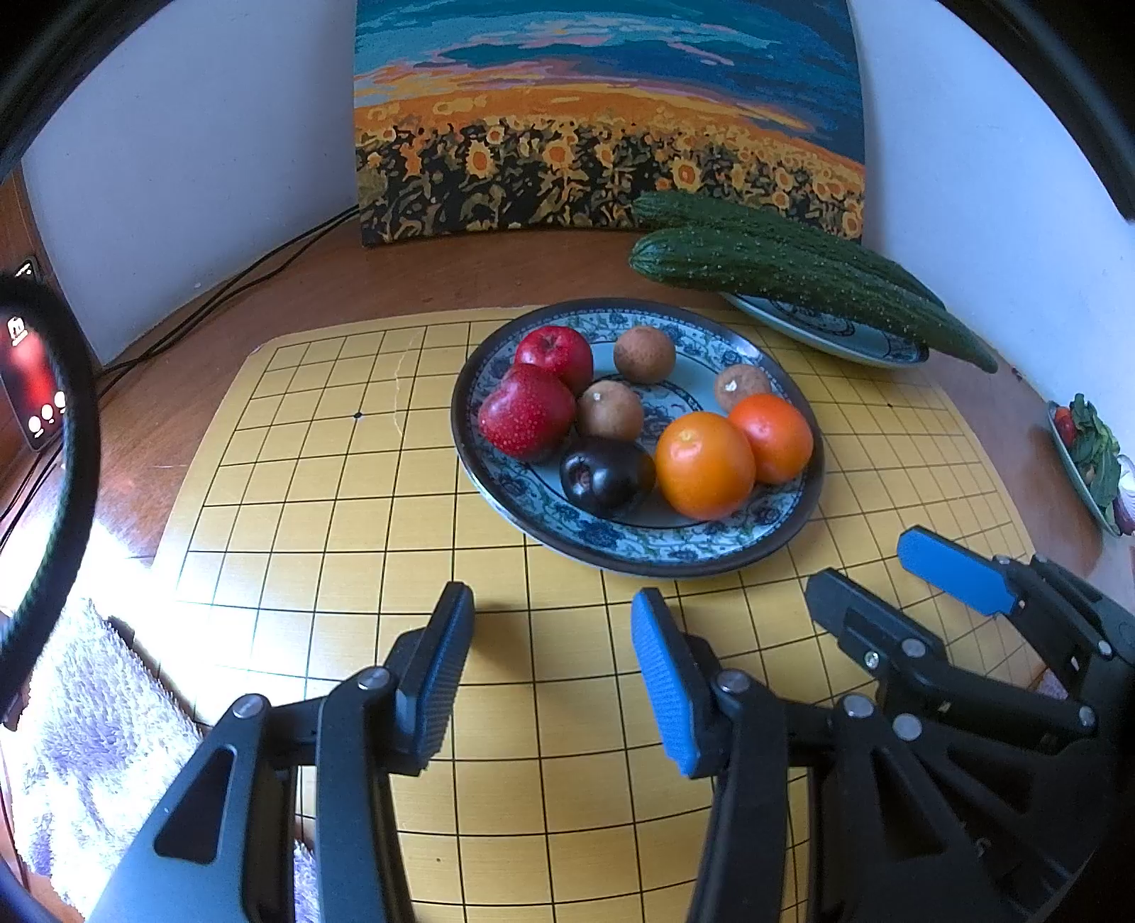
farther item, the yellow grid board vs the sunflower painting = the sunflower painting
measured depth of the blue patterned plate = 13 centimeters
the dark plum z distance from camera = 12 centimeters
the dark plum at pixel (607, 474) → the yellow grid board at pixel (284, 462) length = 13 centimeters
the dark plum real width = 3 centimeters
